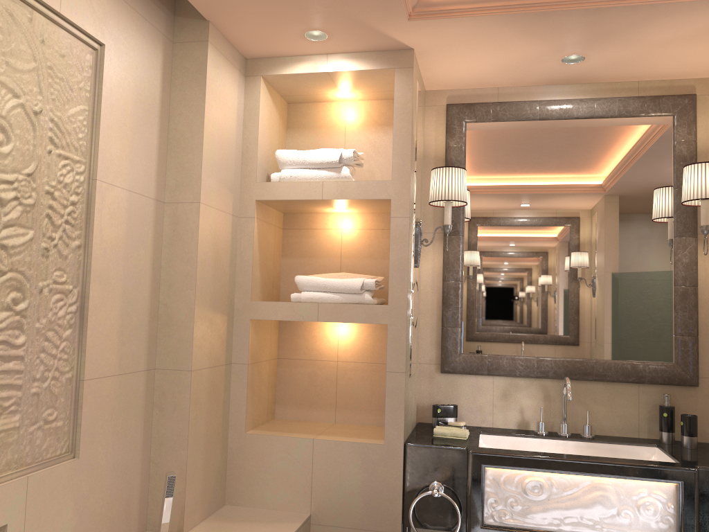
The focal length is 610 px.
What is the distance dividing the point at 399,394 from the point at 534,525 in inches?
27.6

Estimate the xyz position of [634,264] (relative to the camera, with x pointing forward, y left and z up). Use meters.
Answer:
(2.80, -1.28, 0.00)

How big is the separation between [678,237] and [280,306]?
1.80m

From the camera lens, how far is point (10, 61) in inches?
64.8

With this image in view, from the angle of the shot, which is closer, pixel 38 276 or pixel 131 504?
pixel 38 276

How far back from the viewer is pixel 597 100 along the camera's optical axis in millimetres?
2874

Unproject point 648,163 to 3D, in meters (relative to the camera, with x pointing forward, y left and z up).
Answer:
(2.82, -1.35, 0.47)

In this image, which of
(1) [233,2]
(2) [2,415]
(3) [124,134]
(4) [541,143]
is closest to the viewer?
(2) [2,415]

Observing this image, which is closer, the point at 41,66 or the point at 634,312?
the point at 41,66

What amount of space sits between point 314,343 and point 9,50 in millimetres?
1799

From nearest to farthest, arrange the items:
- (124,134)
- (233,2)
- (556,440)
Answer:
1. (124,134)
2. (233,2)
3. (556,440)

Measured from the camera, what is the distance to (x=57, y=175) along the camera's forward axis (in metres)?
1.83

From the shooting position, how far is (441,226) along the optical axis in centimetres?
302

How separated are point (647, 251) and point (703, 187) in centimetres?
41

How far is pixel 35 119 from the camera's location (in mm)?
1750

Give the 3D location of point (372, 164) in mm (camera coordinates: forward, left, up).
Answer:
(2991, -86, 494)

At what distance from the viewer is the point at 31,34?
5.65ft

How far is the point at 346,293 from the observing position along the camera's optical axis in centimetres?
263

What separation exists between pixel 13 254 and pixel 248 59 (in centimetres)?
149

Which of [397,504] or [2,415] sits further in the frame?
[397,504]

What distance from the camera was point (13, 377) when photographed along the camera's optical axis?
168cm

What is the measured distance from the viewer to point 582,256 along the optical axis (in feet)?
9.35

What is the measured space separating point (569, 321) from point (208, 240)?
1.67 m
